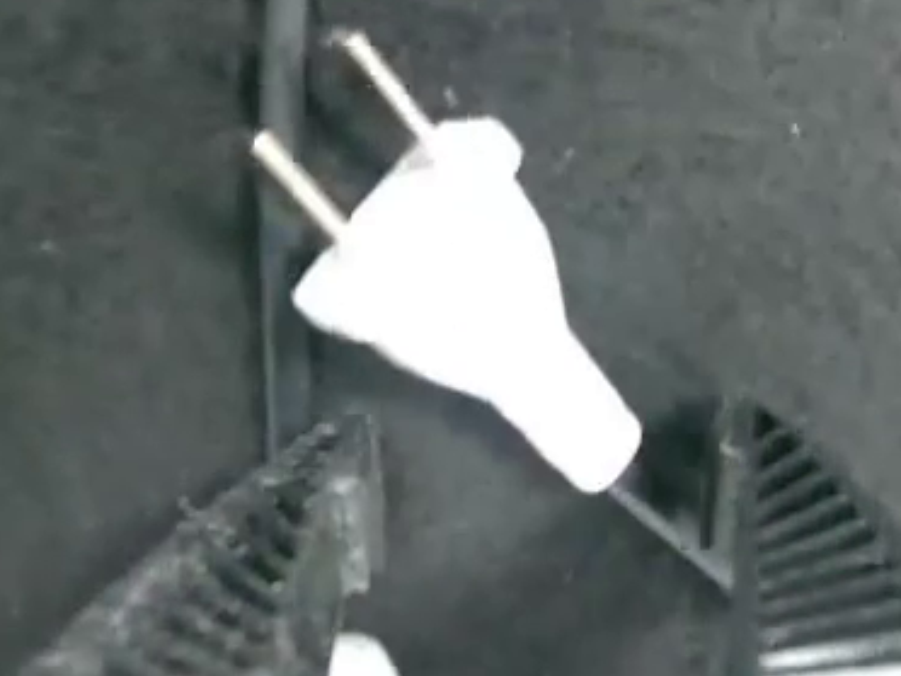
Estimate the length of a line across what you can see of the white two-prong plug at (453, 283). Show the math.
True size ~ 2.3 cm
Edge pixels: (401, 367), (517, 180)
Size in pixels = sqrt((517 - 401)**2 + (367 - 180)**2) = 220 px
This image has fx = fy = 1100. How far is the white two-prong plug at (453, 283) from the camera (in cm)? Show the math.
Depth = focal length * true size / size in pixels = 1100 * 2.3 / 220 = 11.5 cm
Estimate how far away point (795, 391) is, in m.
0.13
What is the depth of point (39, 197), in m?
0.10
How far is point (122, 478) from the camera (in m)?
0.11
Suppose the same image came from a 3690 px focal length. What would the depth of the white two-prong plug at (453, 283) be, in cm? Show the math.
Depth = focal length * true size / size in pixels = 3690 * 2.3 / 220 = 38.6 cm
